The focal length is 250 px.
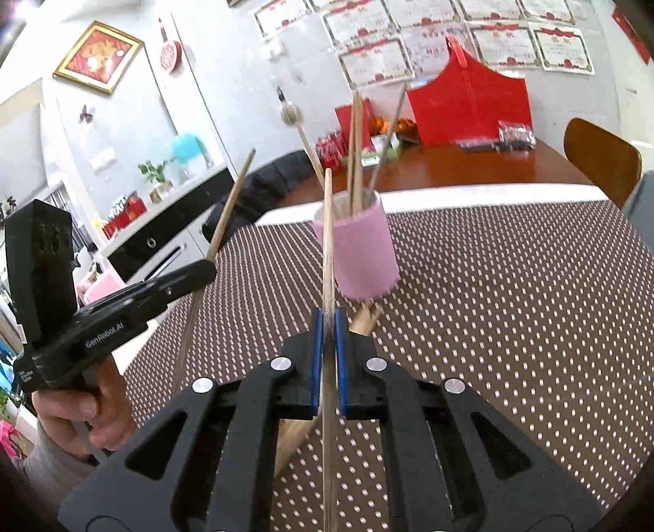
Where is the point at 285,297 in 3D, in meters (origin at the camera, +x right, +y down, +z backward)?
(-0.061, 0.064, -0.355)

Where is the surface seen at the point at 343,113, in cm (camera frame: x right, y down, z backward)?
(5.8, -50.8, -83.0)

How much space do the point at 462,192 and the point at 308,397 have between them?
0.46 metres

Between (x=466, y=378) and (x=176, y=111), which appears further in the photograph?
(x=176, y=111)

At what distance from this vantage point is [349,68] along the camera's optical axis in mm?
826

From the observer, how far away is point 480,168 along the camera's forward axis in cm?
48.7

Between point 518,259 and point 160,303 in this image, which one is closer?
point 160,303

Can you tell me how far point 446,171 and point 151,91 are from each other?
1.78m

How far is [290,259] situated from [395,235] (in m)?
0.18

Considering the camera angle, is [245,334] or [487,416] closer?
[487,416]

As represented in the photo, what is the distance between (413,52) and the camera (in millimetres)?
690

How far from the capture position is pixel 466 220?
1.148 ft

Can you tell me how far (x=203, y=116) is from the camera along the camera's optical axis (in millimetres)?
1197

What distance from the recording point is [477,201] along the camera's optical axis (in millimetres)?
375

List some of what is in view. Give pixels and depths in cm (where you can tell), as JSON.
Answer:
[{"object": "pink cup", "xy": [363, 254], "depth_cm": 26.4}, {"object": "wooden chair", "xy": [601, 160]}]

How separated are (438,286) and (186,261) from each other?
1.20 metres

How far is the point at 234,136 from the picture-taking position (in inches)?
49.11

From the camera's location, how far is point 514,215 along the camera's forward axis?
31.1cm
